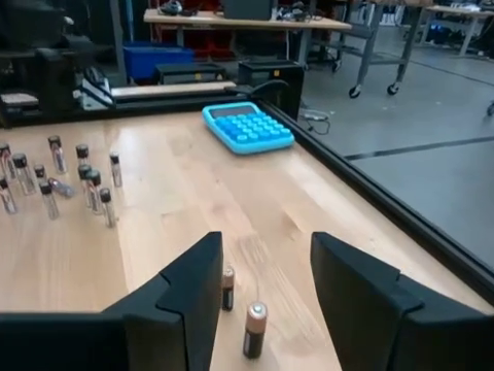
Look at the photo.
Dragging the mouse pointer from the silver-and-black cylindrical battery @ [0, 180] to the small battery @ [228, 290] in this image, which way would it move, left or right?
right

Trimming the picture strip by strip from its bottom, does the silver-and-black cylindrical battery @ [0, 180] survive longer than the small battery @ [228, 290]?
yes

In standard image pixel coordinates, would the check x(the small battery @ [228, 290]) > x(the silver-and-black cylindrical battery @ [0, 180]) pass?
yes

